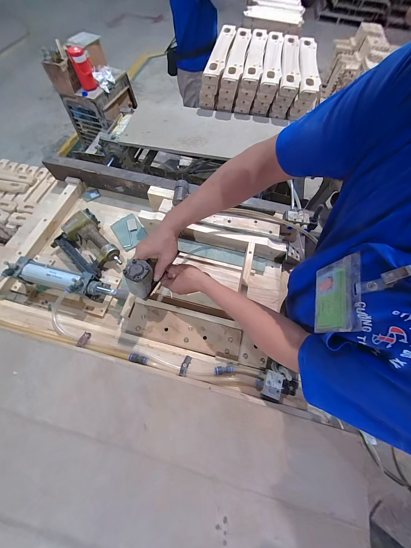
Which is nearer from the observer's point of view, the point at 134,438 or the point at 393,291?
the point at 393,291

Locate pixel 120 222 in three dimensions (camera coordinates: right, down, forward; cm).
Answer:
(-30.7, -18.4, 69.8)

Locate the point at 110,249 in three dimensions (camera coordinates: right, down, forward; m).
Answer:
(-0.292, -0.076, 0.596)

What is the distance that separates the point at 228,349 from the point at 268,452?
7.63 inches

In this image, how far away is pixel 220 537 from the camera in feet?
0.924

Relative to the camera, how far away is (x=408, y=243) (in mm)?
193

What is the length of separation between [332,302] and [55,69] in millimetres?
2150

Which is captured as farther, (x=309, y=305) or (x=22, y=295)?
(x=22, y=295)

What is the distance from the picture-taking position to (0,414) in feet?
1.098

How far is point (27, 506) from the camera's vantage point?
288 mm

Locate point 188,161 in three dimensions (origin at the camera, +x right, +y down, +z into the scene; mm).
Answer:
(-90, -581, 1003)

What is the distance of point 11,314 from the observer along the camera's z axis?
0.472 meters

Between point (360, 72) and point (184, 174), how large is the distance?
2.135 m

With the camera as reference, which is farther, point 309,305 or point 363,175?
point 309,305

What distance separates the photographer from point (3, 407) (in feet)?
1.112

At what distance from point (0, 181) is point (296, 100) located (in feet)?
5.571

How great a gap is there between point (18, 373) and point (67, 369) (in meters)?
0.088

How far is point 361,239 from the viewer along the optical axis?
24.2 cm

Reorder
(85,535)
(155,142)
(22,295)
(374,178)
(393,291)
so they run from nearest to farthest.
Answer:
(393,291)
(374,178)
(85,535)
(22,295)
(155,142)

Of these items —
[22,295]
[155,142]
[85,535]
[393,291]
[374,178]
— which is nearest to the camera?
[393,291]

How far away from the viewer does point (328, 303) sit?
27.5 centimetres

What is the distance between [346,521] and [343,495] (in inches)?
1.25

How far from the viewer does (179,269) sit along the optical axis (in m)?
0.464
